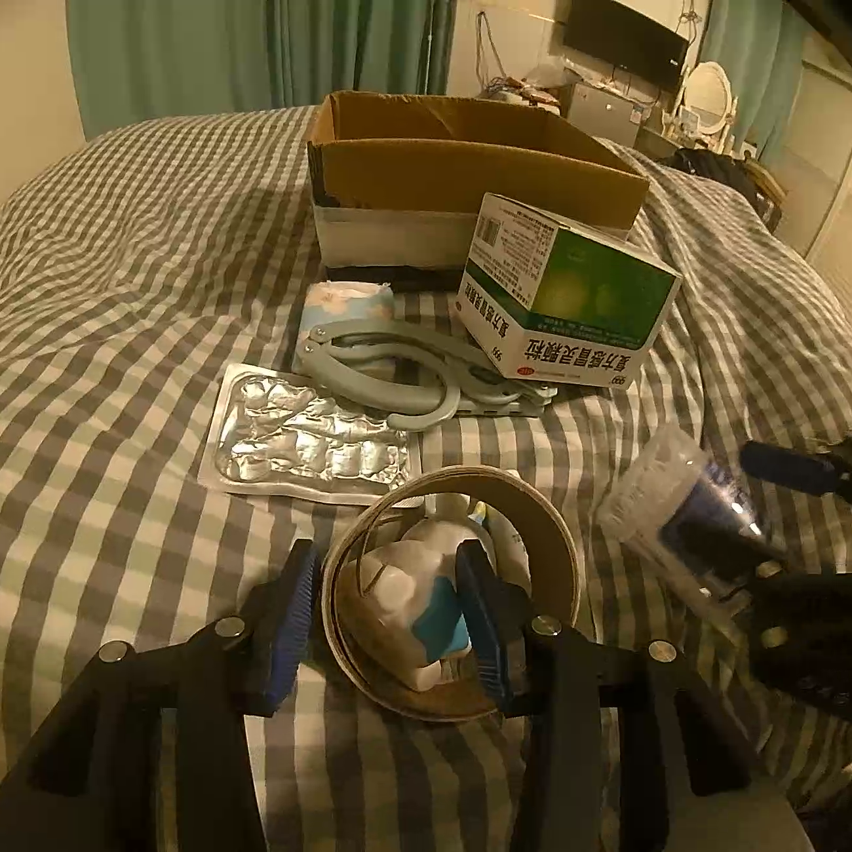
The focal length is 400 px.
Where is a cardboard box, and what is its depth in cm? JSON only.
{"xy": [558, 300], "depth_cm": 15.2}
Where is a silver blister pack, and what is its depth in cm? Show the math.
Position in the image: (280, 436)
Opposite edges: (211, 423), (418, 465)
Apparent size = √((418 - 211)² + (465 - 423)²) = 211 px
True size ≈ 9.3 cm
Distance from the camera = focal length × true size / apparent size = 400 × 9.3 / 211 = 17.6 cm
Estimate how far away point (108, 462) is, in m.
0.112
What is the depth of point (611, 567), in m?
0.162
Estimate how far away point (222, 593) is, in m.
0.111
